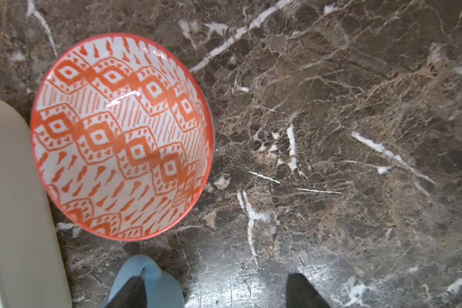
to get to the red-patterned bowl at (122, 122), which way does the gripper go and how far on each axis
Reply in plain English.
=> 3 inches left, 1 inch up and 5 inches forward in the gripper frame.
